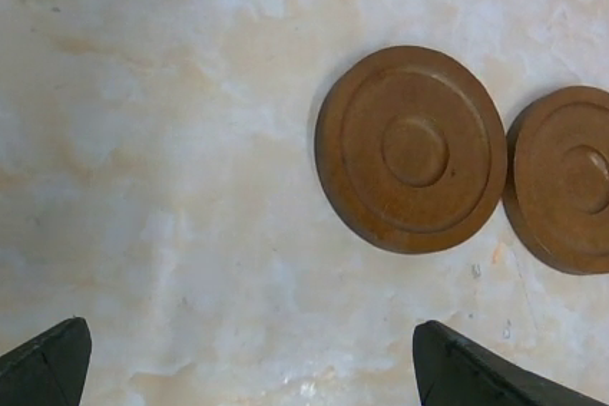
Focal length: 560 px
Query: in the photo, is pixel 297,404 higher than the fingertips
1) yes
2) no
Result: 2)
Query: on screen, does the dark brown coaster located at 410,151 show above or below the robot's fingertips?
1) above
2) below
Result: 1)
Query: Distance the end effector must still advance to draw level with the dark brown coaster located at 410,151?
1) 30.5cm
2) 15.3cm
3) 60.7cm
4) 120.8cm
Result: 2)
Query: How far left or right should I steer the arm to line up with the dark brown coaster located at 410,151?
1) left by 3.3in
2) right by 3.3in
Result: 2)
